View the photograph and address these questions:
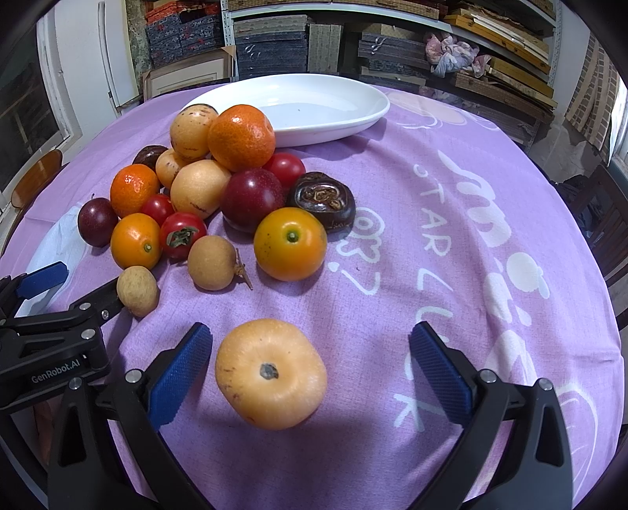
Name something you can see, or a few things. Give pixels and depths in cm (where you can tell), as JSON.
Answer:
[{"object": "pale orange fruit", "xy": [272, 374], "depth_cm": 7.6}, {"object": "empty white oval dish", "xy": [314, 110], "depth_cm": 26.6}, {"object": "dark chair", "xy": [601, 212]}]

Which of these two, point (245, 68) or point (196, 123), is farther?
point (245, 68)

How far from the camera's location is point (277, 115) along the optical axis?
0.843 ft

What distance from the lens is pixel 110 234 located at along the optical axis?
0.473ft

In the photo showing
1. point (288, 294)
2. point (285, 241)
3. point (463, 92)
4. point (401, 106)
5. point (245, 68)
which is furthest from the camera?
point (245, 68)

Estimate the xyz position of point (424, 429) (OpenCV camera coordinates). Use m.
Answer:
(0.052, 0.079, 0.081)

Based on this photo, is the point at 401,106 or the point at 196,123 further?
the point at 401,106

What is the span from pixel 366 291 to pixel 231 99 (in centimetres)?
34.6

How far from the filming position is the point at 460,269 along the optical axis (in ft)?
0.421

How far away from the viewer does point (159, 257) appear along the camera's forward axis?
130mm

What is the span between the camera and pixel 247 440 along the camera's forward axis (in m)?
0.082

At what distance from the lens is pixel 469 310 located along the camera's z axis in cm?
11.4

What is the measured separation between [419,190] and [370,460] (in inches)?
6.69

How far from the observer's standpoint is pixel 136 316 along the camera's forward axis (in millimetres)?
116

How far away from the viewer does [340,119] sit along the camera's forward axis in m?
0.247

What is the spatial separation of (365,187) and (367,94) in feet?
0.628

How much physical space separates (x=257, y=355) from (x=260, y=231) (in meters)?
0.058

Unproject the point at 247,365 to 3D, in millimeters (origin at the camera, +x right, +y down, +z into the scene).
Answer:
(-22, 37, 76)
